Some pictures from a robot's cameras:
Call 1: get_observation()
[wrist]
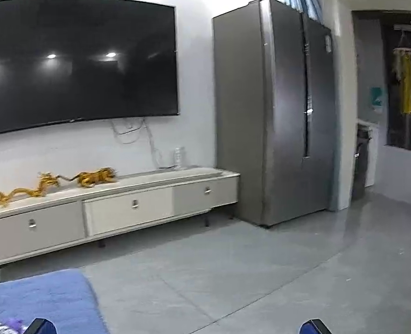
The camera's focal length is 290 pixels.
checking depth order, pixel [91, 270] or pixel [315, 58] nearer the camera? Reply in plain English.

Between pixel [315, 58] and pixel [91, 270], the nearer to the camera turns out to be pixel [91, 270].

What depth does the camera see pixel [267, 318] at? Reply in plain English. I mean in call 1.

The camera is separated from pixel [267, 318] by 1.06 m.

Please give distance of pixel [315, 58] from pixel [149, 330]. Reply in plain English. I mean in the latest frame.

The vector from pixel [315, 58] to pixel [149, 330] has a length of 2.27 m.

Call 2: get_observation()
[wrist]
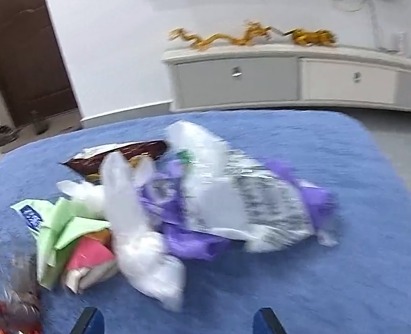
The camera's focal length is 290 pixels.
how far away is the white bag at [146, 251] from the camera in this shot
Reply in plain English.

The estimated depth of the white bag at [146, 251] from the camera is 0.16 m.

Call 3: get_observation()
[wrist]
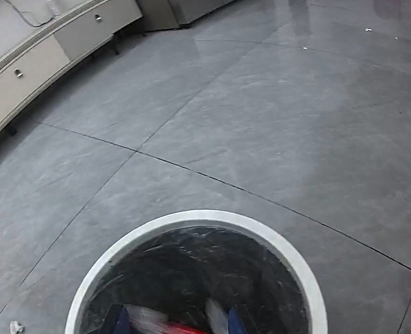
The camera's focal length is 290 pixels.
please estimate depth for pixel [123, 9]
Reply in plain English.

From the viewpoint of this photo, pixel [123, 9] is 1.56 m away.

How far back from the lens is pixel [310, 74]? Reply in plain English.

From the viewpoint of this photo, pixel [310, 74] is 0.95 m away.

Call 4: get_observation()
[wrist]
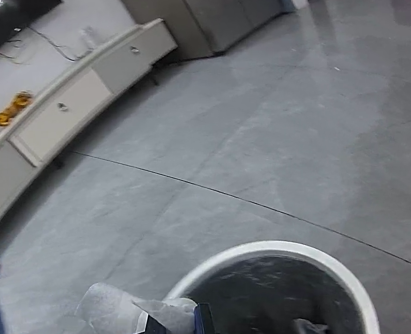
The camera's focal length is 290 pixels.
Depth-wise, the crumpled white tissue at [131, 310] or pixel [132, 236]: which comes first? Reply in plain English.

Measured from the camera, the closer of the crumpled white tissue at [131, 310] and pixel [132, 236] is the crumpled white tissue at [131, 310].

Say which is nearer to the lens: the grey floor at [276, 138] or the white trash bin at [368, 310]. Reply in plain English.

Of the grey floor at [276, 138] and the white trash bin at [368, 310], nearest the camera position is the white trash bin.

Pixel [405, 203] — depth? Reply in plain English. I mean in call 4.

From the lens, pixel [405, 203] is about 0.56 m away.

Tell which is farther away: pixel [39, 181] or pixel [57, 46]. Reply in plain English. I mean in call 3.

Between pixel [39, 181] and pixel [57, 46], the greater distance from the camera belongs to pixel [57, 46].

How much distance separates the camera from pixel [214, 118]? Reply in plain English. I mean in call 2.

Pixel [214, 118] sits 0.39 m from the camera.

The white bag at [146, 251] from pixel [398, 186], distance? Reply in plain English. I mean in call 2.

From the white bag at [146, 251] to pixel [398, 186] it is 0.24 m.

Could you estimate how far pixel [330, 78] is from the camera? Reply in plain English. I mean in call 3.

Pixel [330, 78] sits 0.91 m from the camera.

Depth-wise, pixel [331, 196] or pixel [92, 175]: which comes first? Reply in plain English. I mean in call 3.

Depth-wise, of pixel [331, 196] and pixel [92, 175], the nearer is pixel [331, 196].

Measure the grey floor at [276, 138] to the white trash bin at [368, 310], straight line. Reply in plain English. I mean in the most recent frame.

Between the grey floor at [276, 138] and the white trash bin at [368, 310], the distance is 0.72 m.

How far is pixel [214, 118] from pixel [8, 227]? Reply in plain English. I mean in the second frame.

The distance from pixel [214, 118] to pixel [8, 227] is 0.29 m.

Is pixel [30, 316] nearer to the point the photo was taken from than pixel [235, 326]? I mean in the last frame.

no

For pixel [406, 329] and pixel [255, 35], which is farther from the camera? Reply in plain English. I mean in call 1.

Depth comparison of pixel [406, 329] and pixel [255, 35]: the farther is pixel [255, 35].

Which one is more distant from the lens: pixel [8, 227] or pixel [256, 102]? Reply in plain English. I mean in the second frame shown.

Of pixel [8, 227] and pixel [256, 102], the one farther from the camera is pixel [256, 102].

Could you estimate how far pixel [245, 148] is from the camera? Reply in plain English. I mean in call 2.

Seen from the camera, pixel [245, 148] lies at a depth of 0.31 m.

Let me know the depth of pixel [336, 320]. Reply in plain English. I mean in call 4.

Seen from the camera, pixel [336, 320] lies at a depth of 0.28 m.

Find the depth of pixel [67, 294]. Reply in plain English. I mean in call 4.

Along the camera's viewing axis, pixel [67, 294] is 0.75 m out.

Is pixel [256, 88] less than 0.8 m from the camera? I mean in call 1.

no

